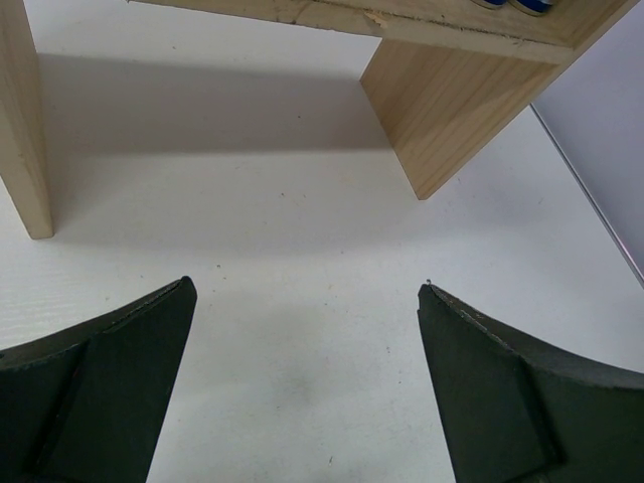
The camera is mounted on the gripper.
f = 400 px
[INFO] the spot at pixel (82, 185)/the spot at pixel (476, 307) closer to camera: The spot at pixel (82, 185).
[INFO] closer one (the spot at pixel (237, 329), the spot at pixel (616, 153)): The spot at pixel (237, 329).
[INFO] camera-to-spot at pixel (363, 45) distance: 58.5 cm.
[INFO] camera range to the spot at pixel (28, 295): 27.4 cm.
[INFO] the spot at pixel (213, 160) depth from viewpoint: 38.6 cm.
